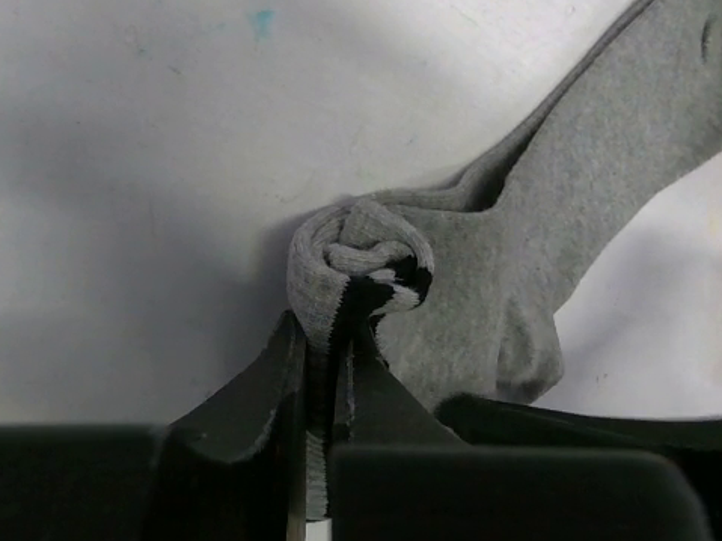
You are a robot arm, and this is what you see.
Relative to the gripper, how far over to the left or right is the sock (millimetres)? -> 134 mm to the right
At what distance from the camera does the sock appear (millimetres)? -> 221 mm
